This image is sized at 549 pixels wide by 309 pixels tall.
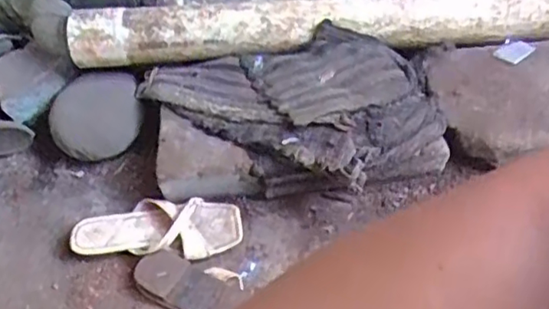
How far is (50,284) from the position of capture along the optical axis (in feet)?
2.82

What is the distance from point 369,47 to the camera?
0.98 meters

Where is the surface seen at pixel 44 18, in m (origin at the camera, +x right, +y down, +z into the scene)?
(-0.382, -0.226, 1.000)

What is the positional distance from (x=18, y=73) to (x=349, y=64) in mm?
567

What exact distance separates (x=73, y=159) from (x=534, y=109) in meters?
0.73

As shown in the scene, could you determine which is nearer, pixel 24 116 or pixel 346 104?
pixel 346 104

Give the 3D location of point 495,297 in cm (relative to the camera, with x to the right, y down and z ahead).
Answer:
(7.3, 4.7, 19.9)

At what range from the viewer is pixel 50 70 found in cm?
104.5

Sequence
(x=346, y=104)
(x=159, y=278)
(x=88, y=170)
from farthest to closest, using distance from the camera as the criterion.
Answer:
(x=88, y=170)
(x=346, y=104)
(x=159, y=278)

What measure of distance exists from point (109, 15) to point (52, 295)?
17.74 inches

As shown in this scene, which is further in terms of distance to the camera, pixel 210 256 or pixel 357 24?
pixel 357 24

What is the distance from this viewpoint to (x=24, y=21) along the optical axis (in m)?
1.12

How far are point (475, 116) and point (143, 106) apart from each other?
527 mm

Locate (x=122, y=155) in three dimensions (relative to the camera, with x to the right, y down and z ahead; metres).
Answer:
(-0.249, 0.001, 0.984)

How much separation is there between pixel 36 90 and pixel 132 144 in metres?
0.21

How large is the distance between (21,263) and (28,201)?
0.11 meters

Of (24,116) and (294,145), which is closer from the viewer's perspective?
(294,145)

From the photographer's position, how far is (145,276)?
0.82 metres

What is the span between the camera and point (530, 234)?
0.20 metres

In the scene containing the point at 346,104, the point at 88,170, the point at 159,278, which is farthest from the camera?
the point at 88,170

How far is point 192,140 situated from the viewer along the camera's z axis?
2.956 feet

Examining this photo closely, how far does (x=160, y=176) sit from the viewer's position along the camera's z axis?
0.89 metres

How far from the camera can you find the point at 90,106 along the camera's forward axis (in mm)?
1018
